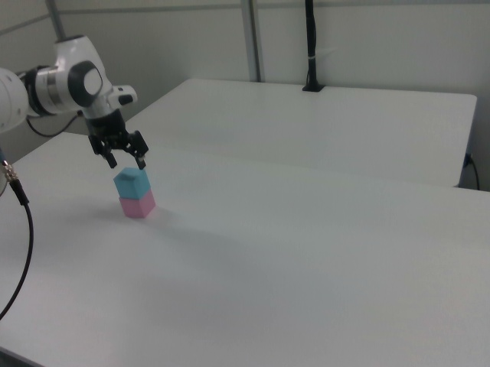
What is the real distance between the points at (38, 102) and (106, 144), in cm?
22.3
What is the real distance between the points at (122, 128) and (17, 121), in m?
0.376
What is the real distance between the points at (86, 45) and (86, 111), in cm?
14.9
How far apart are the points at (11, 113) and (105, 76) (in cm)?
35.6
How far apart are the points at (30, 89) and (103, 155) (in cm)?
28.2
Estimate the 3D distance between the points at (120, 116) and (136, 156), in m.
0.103
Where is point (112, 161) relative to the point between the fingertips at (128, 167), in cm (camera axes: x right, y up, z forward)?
-4.3, 1.4, 0.7
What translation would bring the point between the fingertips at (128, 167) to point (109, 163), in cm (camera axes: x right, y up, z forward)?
-4.8, 1.0, 0.0
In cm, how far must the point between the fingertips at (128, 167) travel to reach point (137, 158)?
6.1
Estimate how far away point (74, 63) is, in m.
0.950
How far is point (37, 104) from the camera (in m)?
0.951
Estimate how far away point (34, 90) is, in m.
0.938
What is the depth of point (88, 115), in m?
1.066
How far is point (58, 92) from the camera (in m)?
0.931
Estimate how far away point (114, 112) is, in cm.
109.8
